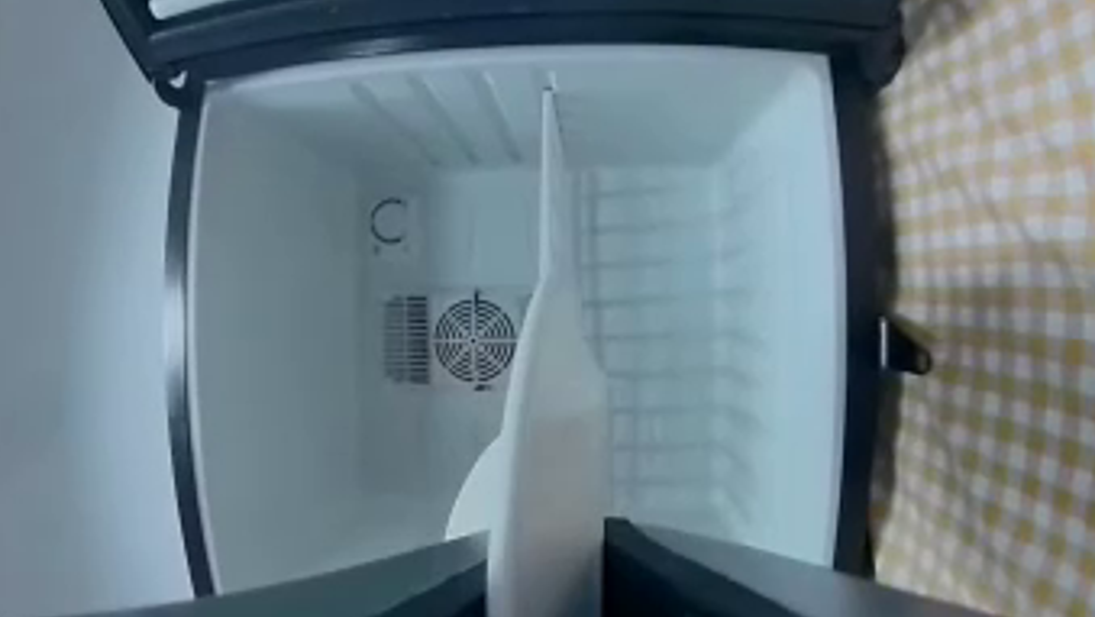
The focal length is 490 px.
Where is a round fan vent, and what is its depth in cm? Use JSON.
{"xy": [473, 334], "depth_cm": 46.9}
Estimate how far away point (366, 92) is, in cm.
29.8
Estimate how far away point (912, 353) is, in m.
0.247
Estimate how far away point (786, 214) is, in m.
0.329
